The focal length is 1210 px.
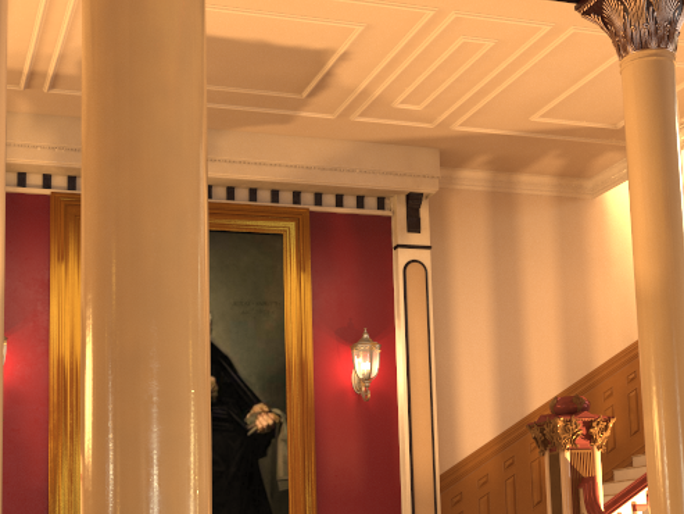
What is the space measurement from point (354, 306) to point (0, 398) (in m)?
6.34

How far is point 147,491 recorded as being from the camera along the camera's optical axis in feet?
10.1

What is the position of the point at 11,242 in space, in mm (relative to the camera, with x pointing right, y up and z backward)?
(-3027, 120, -11247)

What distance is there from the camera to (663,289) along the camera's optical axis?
7632 mm

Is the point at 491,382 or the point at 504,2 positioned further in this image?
the point at 491,382

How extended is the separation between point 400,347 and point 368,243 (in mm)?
1129

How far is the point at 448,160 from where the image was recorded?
12927 millimetres

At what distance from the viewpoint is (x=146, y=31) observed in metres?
3.38

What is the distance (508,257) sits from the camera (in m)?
13.2

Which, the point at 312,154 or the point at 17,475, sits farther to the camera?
the point at 312,154

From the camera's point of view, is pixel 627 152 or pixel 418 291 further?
pixel 418 291

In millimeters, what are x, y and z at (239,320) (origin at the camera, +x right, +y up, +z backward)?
(-977, -623, -11771)

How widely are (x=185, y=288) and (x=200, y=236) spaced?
169mm

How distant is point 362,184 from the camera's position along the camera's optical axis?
1218cm

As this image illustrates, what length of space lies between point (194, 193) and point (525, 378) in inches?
395

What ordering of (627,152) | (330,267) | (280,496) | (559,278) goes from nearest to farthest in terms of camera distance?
(627,152)
(280,496)
(330,267)
(559,278)

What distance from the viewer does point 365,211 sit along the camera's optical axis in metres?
12.5

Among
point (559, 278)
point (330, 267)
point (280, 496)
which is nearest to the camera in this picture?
point (280, 496)

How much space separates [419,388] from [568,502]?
12.5 feet

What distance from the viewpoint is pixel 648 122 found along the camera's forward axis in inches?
312

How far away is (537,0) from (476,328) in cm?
445

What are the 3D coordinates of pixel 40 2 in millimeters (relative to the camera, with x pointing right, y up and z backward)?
(-2206, 1835, -9080)

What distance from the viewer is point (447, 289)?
42.3 ft
